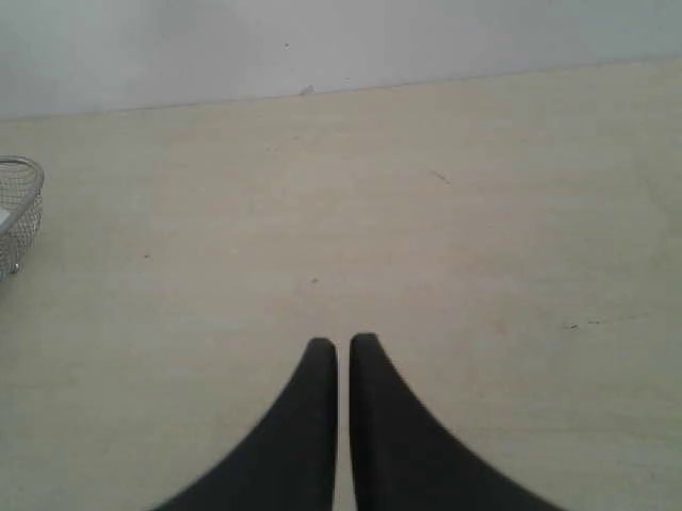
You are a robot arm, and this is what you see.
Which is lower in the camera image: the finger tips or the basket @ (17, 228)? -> the finger tips
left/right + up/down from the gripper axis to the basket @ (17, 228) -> left 27.1 centimetres and down 8.2 centimetres
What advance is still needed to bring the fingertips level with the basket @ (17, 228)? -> ~32.8 centimetres
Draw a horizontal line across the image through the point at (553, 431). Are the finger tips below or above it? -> above
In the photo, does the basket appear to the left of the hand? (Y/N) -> Y
